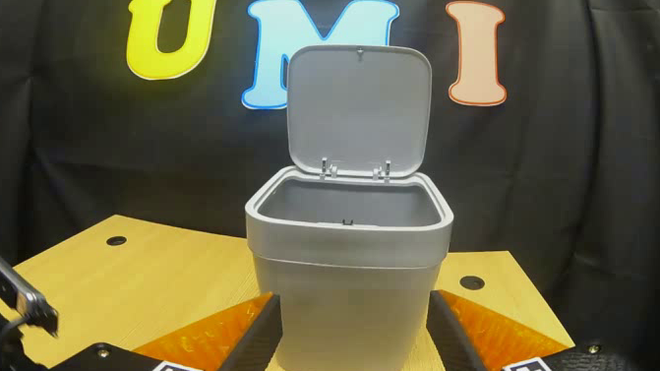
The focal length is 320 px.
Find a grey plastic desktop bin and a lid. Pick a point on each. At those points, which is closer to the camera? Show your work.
Grey plastic desktop bin: pixel (348, 216), depth: about 45.6 cm
Lid: pixel (357, 85), depth: about 39.4 cm
Comparison: 39.4 < 45.6
Answer: lid
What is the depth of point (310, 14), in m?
0.64
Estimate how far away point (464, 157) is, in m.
0.74
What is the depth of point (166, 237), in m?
0.66
